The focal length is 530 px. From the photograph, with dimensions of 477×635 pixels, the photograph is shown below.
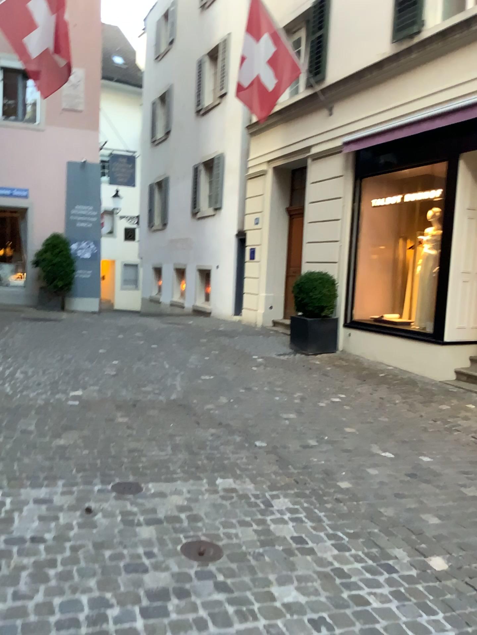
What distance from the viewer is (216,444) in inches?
163

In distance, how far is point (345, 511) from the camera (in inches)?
125

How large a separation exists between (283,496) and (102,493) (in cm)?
110

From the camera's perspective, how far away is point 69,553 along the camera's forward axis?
2381 millimetres

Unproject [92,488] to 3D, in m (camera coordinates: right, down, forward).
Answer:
(-0.85, 1.04, 3.08)

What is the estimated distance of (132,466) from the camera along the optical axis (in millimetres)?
3484

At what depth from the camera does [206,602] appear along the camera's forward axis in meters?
2.15

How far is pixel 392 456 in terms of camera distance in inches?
169

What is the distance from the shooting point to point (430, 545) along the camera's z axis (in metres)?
2.89

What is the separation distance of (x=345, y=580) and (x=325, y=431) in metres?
2.35

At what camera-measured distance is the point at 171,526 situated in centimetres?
275

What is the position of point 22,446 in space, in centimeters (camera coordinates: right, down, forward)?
(-146, 93, 359)

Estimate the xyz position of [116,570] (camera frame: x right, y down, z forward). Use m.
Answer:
(-0.52, 1.13, 2.29)

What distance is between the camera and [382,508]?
129 inches
